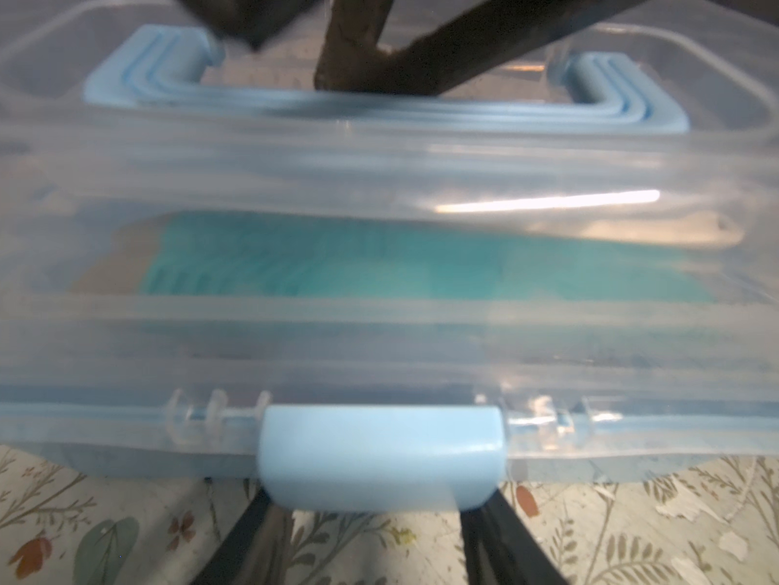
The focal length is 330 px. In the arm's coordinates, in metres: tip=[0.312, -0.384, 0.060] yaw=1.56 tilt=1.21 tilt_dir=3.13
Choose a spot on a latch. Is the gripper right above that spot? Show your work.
Latch: pixel (380, 456)
Where the gripper would land: (373, 483)
Error right in the image ~ 0.001 m
Error up in the image ~ -0.006 m (measured in the arm's xy plane; from this camera angle, the point appears above the landing spot)
Image right, in the arm's axes = (cos(yaw), sin(yaw)) = (cos(1.56), sin(1.56)) = (0.011, 1.000)
Image up, in the arm's axes = (-sin(yaw), cos(yaw)) = (-1.000, 0.011)
Move = error right * image right + error up * image up = 0.001 * (0.011, 1.000) + (-0.006) * (-1.000, 0.011) = (0.006, 0.001) m
Target = tip + move = (0.312, -0.384) + (0.006, 0.001) = (0.318, -0.383) m
Length of the move = sqrt(0.006**2 + 0.001**2) = 0.006 m
Lined up (within 0.02 m)? 0.006 < 0.02, so yes
